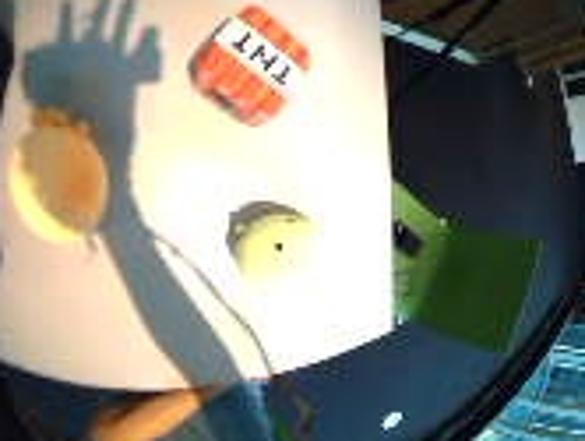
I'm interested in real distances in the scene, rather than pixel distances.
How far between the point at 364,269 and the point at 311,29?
16.45 inches

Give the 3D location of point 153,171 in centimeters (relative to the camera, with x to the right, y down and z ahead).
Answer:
(-16.9, -5.1, 30.4)

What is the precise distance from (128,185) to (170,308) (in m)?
0.16

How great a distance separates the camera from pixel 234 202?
352 mm

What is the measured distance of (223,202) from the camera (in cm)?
34.6

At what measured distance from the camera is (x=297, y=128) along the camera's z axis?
37.4 centimetres

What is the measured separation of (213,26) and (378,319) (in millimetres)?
562

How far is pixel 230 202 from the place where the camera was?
35.0 cm

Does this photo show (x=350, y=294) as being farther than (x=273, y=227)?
Yes

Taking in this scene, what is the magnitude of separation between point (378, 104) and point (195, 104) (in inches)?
12.40

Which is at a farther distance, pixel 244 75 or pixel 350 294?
pixel 350 294

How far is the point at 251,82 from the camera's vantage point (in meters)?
0.27

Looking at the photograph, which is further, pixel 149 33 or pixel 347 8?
pixel 347 8

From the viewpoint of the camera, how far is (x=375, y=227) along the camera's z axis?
45.9 centimetres

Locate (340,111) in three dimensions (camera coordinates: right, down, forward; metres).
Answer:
(0.075, -0.174, 0.399)

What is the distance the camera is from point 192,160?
321 mm

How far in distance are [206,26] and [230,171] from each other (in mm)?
203

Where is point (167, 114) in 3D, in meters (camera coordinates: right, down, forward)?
(-0.159, -0.121, 0.299)

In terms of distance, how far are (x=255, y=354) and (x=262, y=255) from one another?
17.2 centimetres

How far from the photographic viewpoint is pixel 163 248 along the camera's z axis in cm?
32.3

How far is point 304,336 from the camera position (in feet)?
1.40
